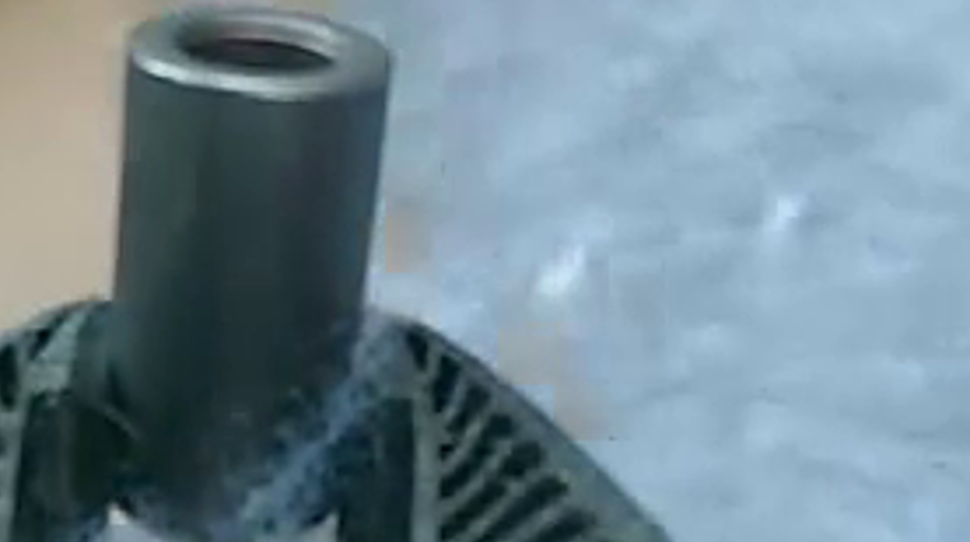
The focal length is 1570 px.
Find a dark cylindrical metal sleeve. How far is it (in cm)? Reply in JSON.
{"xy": [253, 103], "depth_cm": 10.3}
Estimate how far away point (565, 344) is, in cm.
22.8
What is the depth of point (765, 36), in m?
0.232
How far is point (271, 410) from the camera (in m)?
0.111
